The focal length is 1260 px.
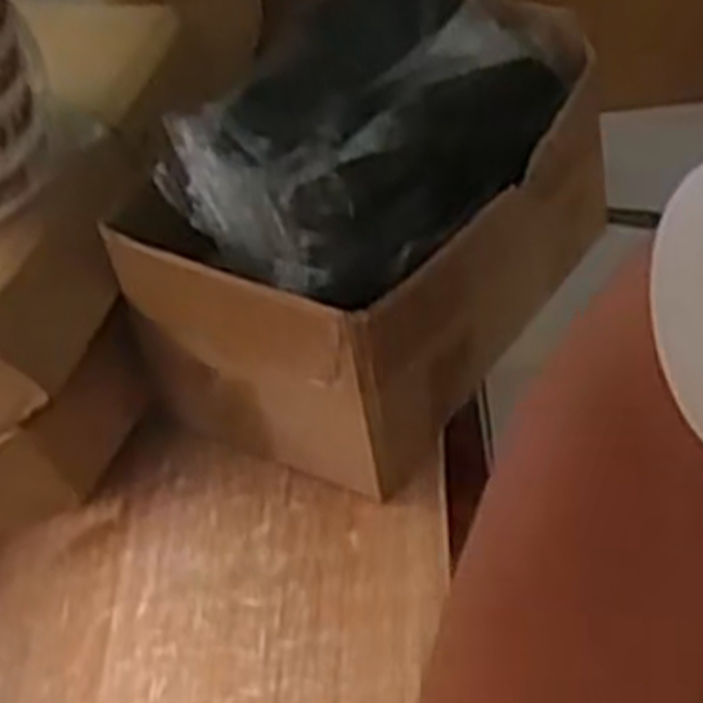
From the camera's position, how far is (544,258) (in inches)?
28.28

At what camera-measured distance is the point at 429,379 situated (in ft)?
2.083

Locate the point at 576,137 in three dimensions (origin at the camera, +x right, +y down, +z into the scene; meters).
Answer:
(0.122, -0.115, 0.694)

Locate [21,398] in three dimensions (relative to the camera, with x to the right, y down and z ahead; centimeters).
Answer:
(-14.6, 2.4, 59.9)

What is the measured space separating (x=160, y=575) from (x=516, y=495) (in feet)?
1.217

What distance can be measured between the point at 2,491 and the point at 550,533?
0.402 meters

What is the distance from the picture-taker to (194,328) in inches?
24.73

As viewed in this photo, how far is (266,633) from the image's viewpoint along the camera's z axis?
0.588 metres

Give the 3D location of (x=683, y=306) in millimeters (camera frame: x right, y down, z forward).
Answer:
(72, -10, 270)

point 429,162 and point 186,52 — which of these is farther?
point 186,52

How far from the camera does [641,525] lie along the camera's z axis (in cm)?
28.1

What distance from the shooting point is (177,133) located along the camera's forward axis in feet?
2.039

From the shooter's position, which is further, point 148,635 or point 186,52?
point 186,52

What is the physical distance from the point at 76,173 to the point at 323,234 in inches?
5.29

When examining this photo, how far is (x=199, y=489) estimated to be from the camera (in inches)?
26.31

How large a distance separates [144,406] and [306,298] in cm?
15.8

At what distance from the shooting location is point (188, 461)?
0.683 m

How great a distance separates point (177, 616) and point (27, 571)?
0.080 m

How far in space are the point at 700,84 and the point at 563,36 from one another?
0.999 ft

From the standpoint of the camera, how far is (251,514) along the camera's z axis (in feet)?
2.130
